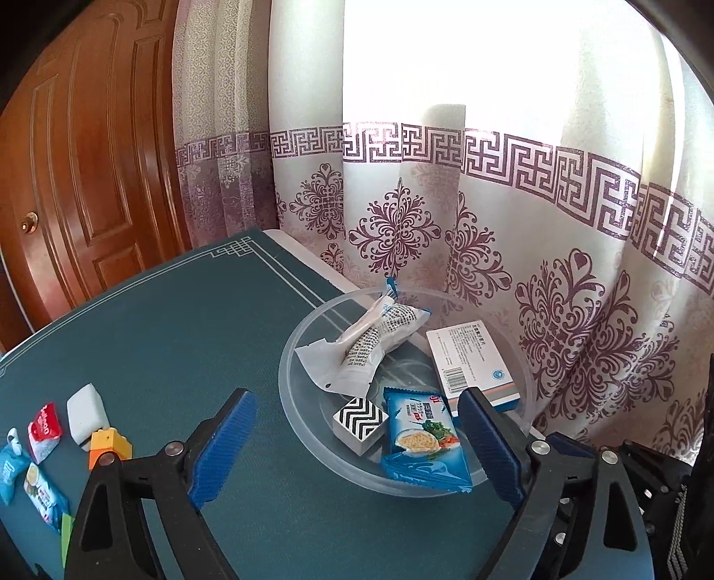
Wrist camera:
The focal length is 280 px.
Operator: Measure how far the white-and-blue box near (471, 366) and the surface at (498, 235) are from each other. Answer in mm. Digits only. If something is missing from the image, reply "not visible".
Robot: 127
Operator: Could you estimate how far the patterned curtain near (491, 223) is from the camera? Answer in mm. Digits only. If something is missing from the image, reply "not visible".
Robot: 232
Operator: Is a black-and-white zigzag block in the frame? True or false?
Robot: true
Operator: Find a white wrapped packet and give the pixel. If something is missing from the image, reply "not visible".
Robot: (369, 343)
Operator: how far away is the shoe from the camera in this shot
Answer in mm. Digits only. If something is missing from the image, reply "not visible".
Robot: not visible
